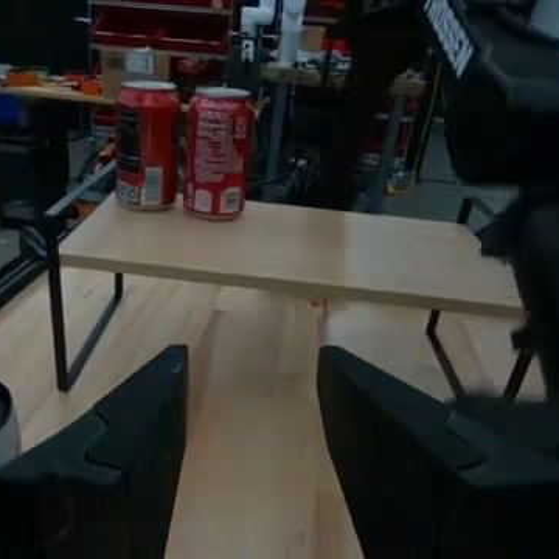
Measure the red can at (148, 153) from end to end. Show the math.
True span ≈ 12.4 cm
Edge pixels: (148, 81), (148, 208)
Apparent span = 208 - 81 = 127 px
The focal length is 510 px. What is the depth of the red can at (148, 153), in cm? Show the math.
Depth = focal length · true span / apparent span = 510 · 12.4 / 127 = 49.8 cm
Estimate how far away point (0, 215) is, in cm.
298.5
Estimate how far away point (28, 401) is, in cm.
46.8
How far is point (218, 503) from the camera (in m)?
0.382
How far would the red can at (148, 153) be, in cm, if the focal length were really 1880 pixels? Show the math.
Depth = focal length · true span / apparent span = 1880 · 12.4 / 127 = 183.6 cm
